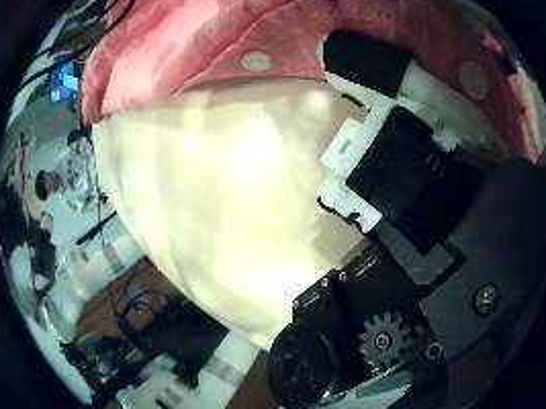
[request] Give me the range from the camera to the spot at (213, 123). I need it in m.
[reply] 0.096
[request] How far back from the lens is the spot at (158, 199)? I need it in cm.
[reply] 17.5
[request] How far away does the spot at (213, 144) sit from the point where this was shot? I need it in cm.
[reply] 10.3
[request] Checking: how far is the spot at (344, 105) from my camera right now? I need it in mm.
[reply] 62
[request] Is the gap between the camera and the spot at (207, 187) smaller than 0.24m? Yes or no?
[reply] yes
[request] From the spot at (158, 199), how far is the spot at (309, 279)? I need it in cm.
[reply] 20.1
